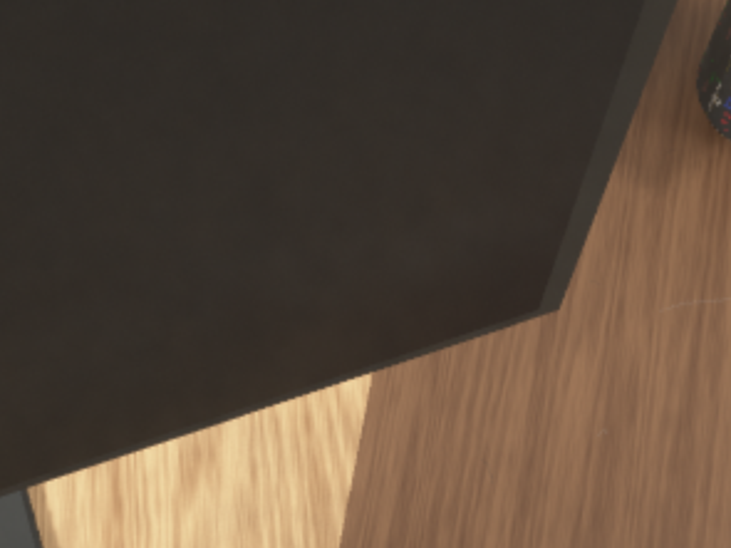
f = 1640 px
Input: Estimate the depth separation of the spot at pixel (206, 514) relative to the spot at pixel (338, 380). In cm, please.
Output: 12.8 cm
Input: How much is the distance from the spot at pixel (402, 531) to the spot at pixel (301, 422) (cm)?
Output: 6.1 cm
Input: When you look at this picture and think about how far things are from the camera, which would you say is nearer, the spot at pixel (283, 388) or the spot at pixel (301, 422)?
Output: the spot at pixel (283, 388)
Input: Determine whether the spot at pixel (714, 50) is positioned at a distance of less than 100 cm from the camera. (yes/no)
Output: yes
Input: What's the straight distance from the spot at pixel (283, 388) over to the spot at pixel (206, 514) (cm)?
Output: 16.1 cm
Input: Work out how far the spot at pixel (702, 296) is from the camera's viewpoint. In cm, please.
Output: 70.0 cm
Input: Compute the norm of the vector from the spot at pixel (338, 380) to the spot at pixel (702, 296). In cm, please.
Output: 22.3 cm
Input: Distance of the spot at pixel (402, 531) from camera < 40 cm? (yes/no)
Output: no
